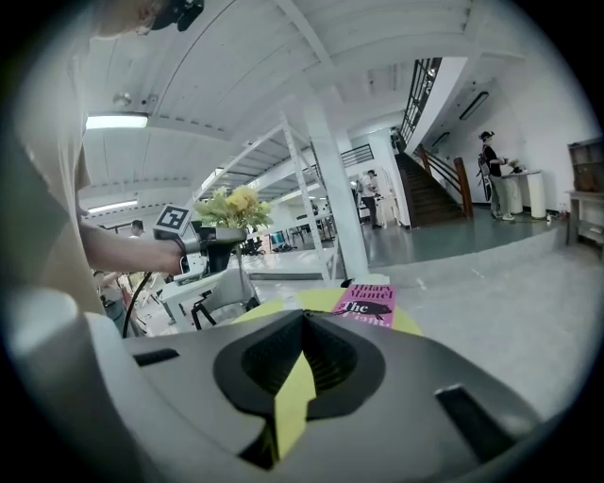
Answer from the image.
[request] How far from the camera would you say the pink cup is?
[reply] I don't see a pink cup.
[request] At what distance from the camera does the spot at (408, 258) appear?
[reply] about 1.53 m
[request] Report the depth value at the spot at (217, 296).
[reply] about 1.01 m
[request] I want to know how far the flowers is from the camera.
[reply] about 0.32 m
